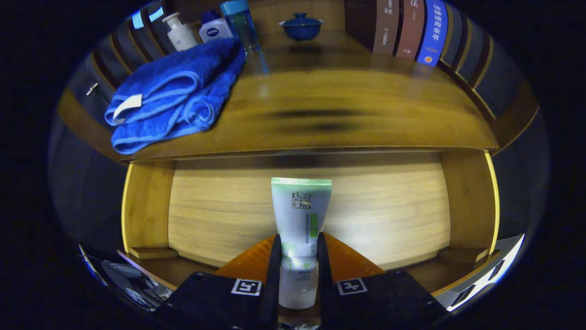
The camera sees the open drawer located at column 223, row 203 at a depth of 0.247 m.
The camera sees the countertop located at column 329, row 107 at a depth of 0.142 m.
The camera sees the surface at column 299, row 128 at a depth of 0.137 m.
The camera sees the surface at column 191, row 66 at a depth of 0.115 m.
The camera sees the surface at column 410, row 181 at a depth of 0.212 m.
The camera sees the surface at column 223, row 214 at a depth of 0.241 m.
